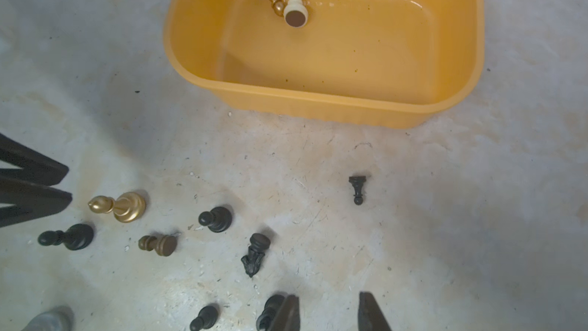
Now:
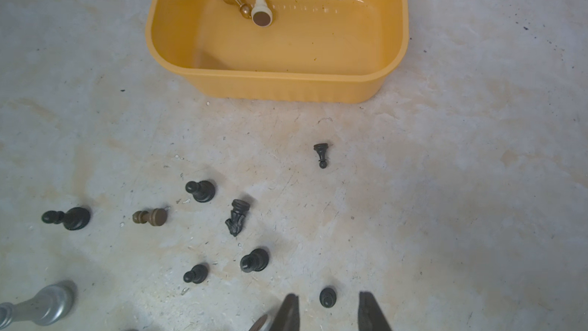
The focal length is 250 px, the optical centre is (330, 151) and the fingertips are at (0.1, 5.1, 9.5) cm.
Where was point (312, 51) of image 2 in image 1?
[352, 61]
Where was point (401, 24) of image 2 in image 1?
[475, 42]
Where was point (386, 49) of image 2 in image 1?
[445, 70]
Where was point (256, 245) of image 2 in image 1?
[274, 289]
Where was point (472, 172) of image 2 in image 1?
[539, 226]
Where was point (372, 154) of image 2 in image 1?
[417, 192]
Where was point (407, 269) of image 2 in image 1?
out of view
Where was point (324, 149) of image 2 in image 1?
[361, 182]
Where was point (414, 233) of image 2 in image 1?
[463, 295]
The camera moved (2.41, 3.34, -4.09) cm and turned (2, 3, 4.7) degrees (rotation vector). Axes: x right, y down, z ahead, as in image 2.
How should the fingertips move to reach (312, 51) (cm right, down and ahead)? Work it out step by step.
In image 1: (352, 61)
Lens distortion: small
Without the rotation = (352, 61) rotated by (-2, -3, -4.7) degrees = (332, 70)
Shift in x = 332 - 312 = 20 px
Pixels from centre = 332 - 330 = 2 px
Depth = (focal length · move right - pixels from centre · move ahead) / shift = (250 · 2.41 - 2 · (-4.09)) / 20 = (602.5 - (-8.18)) / 20 = 610.68 / 20 = 30.5 cm
Right of the camera ≈ -2.1 cm
Down from the camera ≈ -11.3 cm
From the fingertips = (right, down, depth) - fingertips = (-2.1, -11.3, 30.5) - (0.1, 5.1, 9.5) = (-2.2, -16.4, 21.0) cm
Between the fingers? no
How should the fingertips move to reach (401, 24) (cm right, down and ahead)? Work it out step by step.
In image 1: (475, 42)
Lens distortion: small
Without the rotation = (475, 42) rotated by (-2, -3, -4.7) degrees = (447, 45)
Shift in x = 447 - 401 = 46 px
Pixels from centre = 447 - 330 = 117 px
Depth = (focal length · move right - pixels from centre · move ahead) / shift = (250 · 2.41 - 117 · (-4.09)) / 46 = (602.5 - (-478.53)) / 46 = 1081.03 / 46 = 23.5 cm
Right of the camera ≈ 6.8 cm
Down from the camera ≈ -11.1 cm
From the fingertips = (right, down, depth) - fingertips = (6.8, -11.1, 23.5) - (0.1, 5.1, 9.5) = (6.7, -16.2, 14.0) cm
Between the fingers? no
